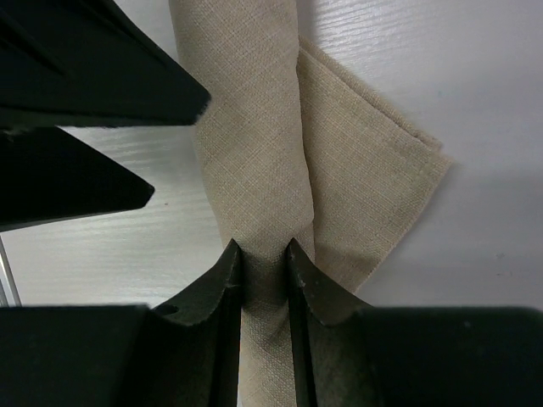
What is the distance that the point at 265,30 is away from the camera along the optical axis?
11.7 centimetres

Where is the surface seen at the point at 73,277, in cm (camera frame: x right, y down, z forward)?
(-13.5, 5.0, 22.6)

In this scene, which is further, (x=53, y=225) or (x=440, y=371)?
(x=53, y=225)

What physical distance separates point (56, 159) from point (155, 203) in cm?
5.4

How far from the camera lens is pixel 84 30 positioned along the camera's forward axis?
0.08 metres

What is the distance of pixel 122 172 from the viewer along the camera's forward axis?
0.16m

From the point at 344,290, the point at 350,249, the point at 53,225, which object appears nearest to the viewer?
the point at 344,290

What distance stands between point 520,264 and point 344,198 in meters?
0.07

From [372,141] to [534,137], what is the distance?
2.14 inches

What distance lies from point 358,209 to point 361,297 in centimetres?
4.2

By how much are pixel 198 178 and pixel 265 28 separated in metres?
0.08

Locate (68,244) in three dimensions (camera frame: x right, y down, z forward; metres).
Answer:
(-0.135, 0.027, 0.219)

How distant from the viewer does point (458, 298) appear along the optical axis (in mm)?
135

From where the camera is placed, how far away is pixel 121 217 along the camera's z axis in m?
0.20

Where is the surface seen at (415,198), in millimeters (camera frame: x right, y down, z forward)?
(58, -2, 133)

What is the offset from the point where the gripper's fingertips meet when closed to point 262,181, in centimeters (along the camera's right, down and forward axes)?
(-0.1, -3.0, -2.3)

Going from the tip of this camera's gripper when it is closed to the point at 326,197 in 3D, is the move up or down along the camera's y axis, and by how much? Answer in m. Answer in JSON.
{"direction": "up", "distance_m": 0.024}

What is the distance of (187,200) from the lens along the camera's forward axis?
0.575 feet

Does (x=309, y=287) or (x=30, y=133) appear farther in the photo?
(x=30, y=133)

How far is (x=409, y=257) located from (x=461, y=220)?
0.99 inches

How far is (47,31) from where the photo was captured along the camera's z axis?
2.87 inches

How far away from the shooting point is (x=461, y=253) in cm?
13.1

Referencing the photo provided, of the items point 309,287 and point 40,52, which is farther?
point 309,287

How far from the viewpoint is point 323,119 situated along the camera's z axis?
0.455 ft

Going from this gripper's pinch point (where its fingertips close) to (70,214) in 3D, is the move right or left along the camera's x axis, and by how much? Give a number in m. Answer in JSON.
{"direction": "left", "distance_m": 0.082}

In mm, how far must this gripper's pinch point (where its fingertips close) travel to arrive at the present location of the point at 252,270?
19

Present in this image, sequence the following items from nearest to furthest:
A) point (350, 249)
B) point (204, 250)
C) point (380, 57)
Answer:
point (380, 57) → point (350, 249) → point (204, 250)
